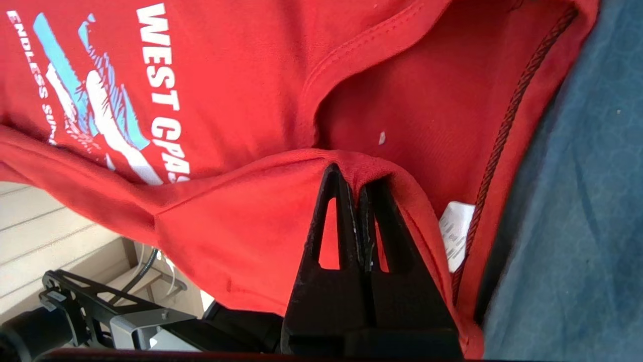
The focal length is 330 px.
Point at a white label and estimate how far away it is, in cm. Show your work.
Location: (458, 212)
Edge pixels: (447, 259), (459, 202)
Apparent size = √((459 − 447)² + (259 − 202)²) = 58 px
Physical size ≈ 2.7 cm
Depth = focal length × physical size ÷ apparent size = 330 × 2.7 ÷ 58 = 15.4 cm
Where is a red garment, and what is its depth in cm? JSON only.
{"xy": [177, 91], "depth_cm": 20.8}
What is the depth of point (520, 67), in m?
0.113
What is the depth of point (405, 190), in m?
0.125
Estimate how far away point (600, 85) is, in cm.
10.9
